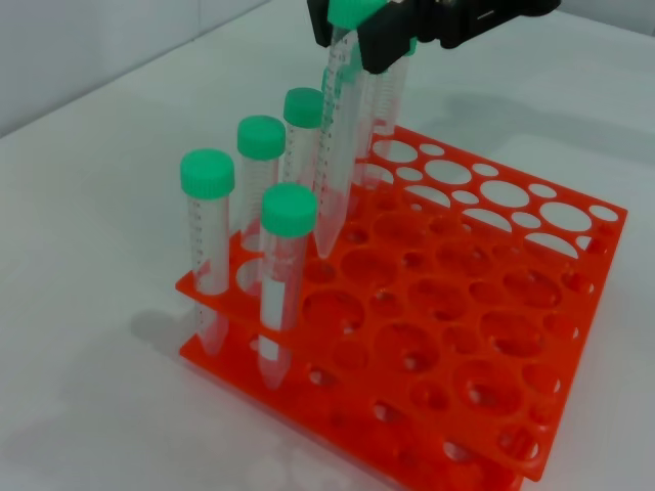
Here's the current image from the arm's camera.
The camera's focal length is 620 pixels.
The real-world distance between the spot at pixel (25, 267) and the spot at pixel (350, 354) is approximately 7.8 inches.
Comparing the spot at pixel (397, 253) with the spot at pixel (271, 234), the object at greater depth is the spot at pixel (397, 253).
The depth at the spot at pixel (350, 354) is 10.1 inches.
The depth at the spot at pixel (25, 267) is 13.6 inches.
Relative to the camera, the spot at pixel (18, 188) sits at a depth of 15.6 inches.
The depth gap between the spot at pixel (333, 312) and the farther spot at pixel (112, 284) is 2.0 inches.
